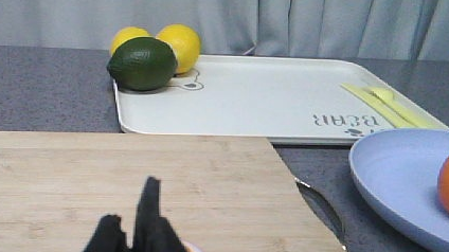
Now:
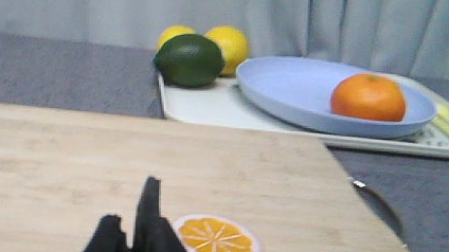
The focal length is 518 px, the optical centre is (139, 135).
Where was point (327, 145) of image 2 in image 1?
[275, 145]
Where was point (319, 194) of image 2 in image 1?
[267, 201]
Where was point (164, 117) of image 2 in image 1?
[120, 128]
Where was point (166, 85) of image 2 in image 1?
[121, 91]
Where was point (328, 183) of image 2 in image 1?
[276, 189]
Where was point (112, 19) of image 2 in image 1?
[64, 22]
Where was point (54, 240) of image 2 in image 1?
out of view
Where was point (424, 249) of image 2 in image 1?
[364, 247]
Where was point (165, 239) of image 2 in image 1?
on the gripper
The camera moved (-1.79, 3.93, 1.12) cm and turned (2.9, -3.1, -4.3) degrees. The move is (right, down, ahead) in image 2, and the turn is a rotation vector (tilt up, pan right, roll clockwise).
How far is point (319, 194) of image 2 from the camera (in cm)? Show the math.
In image 1: (267, 201)
Lens distortion: small
Corrected for the turn = (267, 201) rotated by (-2.9, 3.1, 4.3) degrees = (292, 240)
Parallax in y = 240 − 194 = 46 px
Pixels from centre = 240 − 135 = 105 px
Depth = (focal length × move down − pixels from centre × move ahead) / parallax = (518 × 3.93 − 105 × 1.12) / 46 = (2035.74 − 117.6) / 46 = 1918.14 / 46 = 41.7 cm
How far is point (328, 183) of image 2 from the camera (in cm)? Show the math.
In image 1: (276, 189)
Lens distortion: small
Corrected for the turn = (276, 189) rotated by (-2.9, 3.1, 4.3) degrees = (302, 228)
Parallax in y = 228 − 183 = 45 px
Pixels from centre = 228 − 135 = 93 px
Depth = (focal length × move down − pixels from centre × move ahead) / parallax = (518 × 3.93 − 93 × 1.12) / 45 = (2035.74 − 104.16) / 45 = 1931.58 / 45 = 42.9 cm
